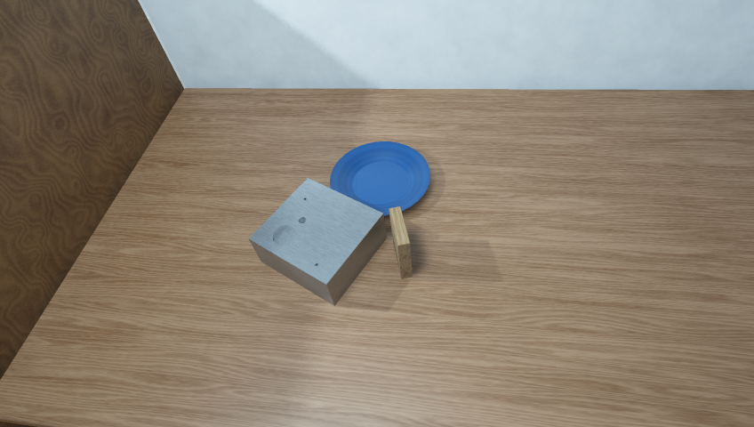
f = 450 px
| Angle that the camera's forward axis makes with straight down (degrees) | 38 |
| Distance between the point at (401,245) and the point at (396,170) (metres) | 0.280 |
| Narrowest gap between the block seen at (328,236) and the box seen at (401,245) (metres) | 0.018 |
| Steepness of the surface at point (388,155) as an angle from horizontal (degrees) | 23 |
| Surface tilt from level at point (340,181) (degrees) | 25 |
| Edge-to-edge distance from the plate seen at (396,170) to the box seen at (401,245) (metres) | 0.052 |
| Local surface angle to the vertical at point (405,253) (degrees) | 0 |
